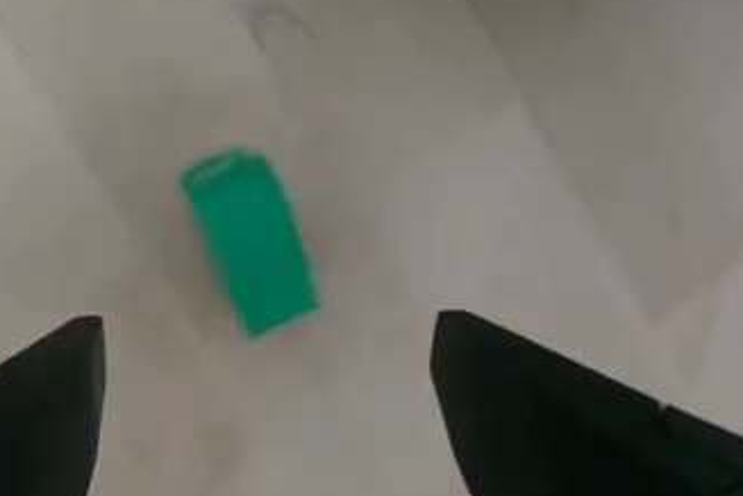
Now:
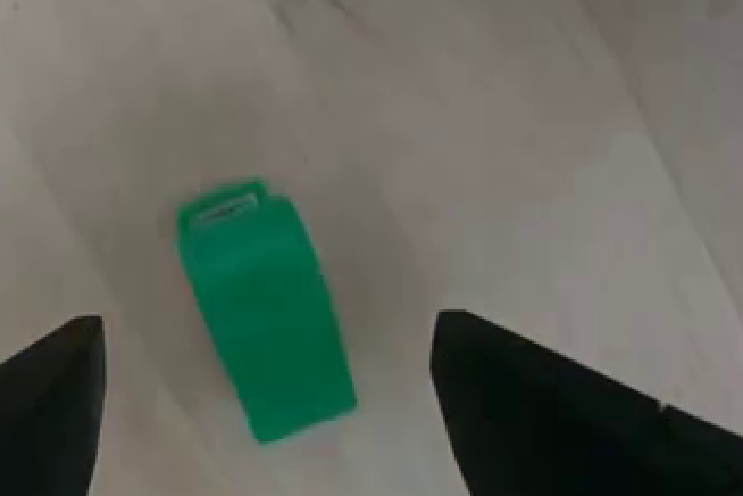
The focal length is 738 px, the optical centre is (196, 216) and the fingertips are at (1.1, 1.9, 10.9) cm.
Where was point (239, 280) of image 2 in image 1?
[232, 213]
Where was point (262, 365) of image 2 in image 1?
[250, 273]
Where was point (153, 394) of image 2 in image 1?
[167, 310]
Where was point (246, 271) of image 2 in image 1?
[237, 206]
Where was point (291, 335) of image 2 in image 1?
[270, 250]
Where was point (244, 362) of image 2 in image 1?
[237, 275]
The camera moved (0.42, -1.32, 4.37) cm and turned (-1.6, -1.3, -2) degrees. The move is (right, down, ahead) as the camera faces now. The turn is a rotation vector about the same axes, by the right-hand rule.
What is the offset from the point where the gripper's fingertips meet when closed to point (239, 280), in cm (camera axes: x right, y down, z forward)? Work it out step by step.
Same point in image 1: (232, 213)
Lens distortion: small
Corrected for the turn = (232, 213) rotated by (1.6, 1.3, 2) degrees = (249, 194)
Disparity in y = 194 - 280 = -86 px
Pixels from centre = 194 - 216 = -22 px
Depth = (focal length * move down - pixels from centre * move ahead) / disparity = (738 * (-1.32) - (-22) * 4.37) / (-86) = (-974.16 - (-96.14)) / (-86) = -878.02 / (-86) = 10.2 cm
Right of the camera = (x - centre x) * depth / focal length = (239 - 196) * 10.2 / 738 = 0.6 cm
Down from the camera = (y - centre y) * depth / focal length = (280 - 216) * 10.2 / 738 = 0.9 cm
From the fingertips = (right, down, depth) - fingertips = (0.6, 0.9, 10.2) - (1.1, 1.9, 10.9) = (-0.5, -1.0, -0.7) cm
If I closed now, would that point be between the fingertips? maybe
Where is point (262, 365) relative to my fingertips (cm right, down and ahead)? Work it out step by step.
Same point in image 1: (250, 273)
Lens distortion: small
Corrected for the turn = (250, 273) rotated by (1.6, 1.3, 2) degrees = (265, 255)
Disparity in y = 255 - 365 = -110 px
Pixels from centre = 255 - 216 = 39 px
Depth = (focal length * move down - pixels from centre * move ahead) / disparity = (738 * (-1.32) - 39 * 4.37) / (-110) = (-974.16 - 170.43) / (-110) = -1144.59 / (-110) = 10.4 cm
Right of the camera = (x - centre x) * depth / focal length = (262 - 196) * 10.4 / 738 = 0.9 cm
Down from the camera = (y - centre y) * depth / focal length = (365 - 216) * 10.4 / 738 = 2.1 cm
From the fingertips = (right, down, depth) - fingertips = (0.9, 2.1, 10.4) - (1.1, 1.9, 10.9) = (-0.2, 0.2, -0.5) cm
If I closed now, would that point be between the fingertips? yes
